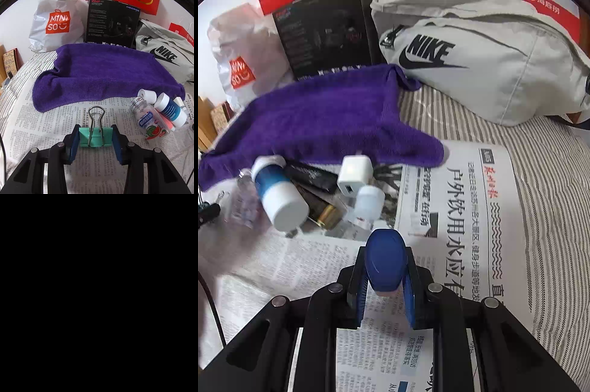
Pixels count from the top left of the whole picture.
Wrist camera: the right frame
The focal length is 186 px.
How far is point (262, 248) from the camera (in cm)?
15.4
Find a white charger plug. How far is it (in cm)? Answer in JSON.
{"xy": [354, 175], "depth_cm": 15.3}
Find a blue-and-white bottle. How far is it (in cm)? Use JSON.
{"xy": [277, 193], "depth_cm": 13.2}
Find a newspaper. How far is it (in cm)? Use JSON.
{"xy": [457, 211], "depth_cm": 14.9}
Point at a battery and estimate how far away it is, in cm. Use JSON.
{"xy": [327, 216], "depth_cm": 15.6}
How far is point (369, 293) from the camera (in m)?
0.124
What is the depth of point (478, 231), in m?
0.137
